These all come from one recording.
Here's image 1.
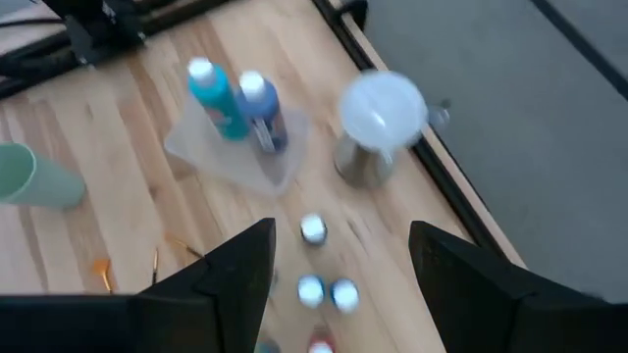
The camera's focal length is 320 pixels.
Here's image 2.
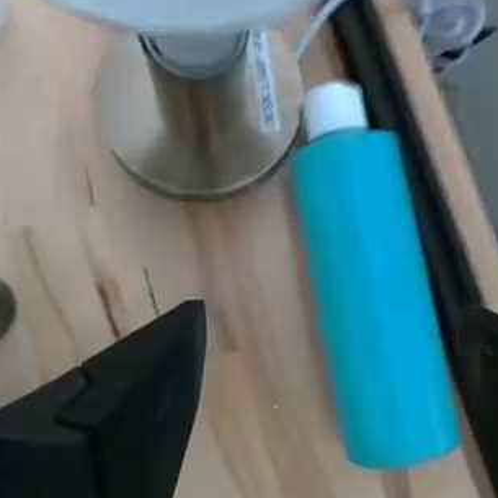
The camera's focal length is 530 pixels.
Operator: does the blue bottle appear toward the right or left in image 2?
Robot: right
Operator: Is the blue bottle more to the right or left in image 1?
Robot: left
